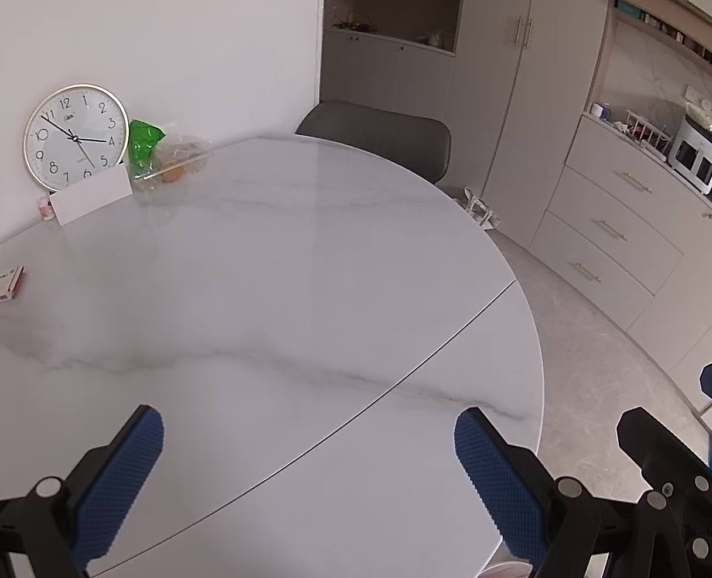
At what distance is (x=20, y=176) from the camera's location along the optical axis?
51.2 cm

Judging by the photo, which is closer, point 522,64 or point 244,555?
point 244,555

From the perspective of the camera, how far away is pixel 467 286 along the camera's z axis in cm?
60.4

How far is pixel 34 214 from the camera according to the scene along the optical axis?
0.588m

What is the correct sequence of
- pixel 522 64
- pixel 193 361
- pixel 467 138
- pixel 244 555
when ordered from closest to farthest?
pixel 244 555
pixel 193 361
pixel 522 64
pixel 467 138

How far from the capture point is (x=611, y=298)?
166.2 cm

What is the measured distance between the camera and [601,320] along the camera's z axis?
173.2cm

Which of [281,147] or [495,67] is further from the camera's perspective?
[495,67]

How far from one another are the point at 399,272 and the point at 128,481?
0.554 metres

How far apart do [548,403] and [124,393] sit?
4.922ft

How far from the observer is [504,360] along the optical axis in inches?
19.73

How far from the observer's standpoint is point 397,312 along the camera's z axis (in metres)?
0.540

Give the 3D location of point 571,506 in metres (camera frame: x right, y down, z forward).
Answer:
(0.053, 0.048, 0.062)

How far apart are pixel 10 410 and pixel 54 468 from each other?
0.441 ft

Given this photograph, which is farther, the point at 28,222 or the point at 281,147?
the point at 281,147

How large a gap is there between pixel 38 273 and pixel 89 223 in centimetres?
16.6

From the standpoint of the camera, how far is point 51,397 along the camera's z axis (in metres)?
0.342

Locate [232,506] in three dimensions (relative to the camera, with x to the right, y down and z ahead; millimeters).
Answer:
(-124, 228, 312)

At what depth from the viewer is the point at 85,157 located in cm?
60.0

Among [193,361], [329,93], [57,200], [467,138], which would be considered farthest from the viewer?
[329,93]

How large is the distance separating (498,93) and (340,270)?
172.1 cm

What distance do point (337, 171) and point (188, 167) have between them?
1.216 ft

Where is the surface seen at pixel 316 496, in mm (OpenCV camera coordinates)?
(-36, 219, 336)
